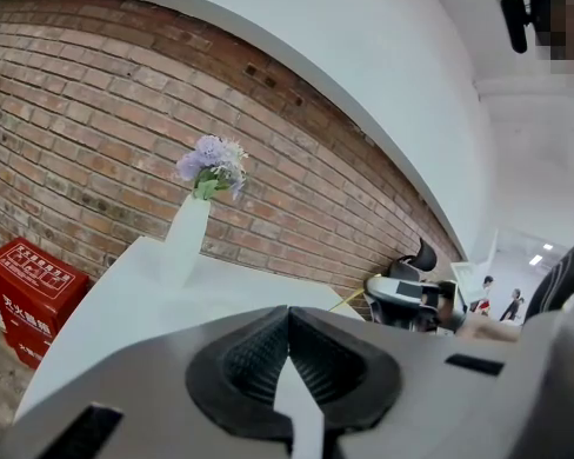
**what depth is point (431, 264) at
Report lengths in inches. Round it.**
Roughly 38 inches from the viewpoint.

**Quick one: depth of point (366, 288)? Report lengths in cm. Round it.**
Roughly 23 centimetres.

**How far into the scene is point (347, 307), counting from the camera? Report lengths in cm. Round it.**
The camera is 70 centimetres from point (347, 307).

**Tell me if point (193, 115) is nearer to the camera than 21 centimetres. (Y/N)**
N

